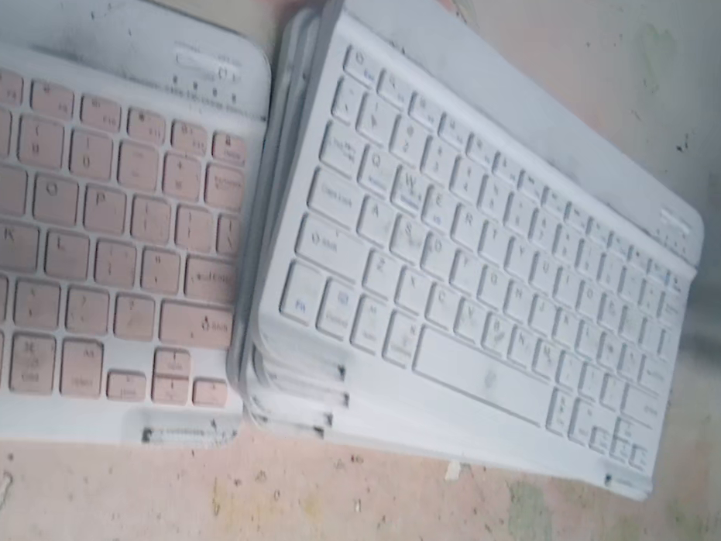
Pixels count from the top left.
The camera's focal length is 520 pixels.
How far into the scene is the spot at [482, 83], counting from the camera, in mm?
The depth is 244 mm.

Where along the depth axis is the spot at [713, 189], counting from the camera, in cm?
42.2 cm or so.

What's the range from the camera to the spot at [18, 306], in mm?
146 mm.

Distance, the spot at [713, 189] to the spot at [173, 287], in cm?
approx 37.6 cm

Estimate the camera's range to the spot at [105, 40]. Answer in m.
Its depth is about 0.175 m.

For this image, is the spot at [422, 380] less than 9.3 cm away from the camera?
Nope.

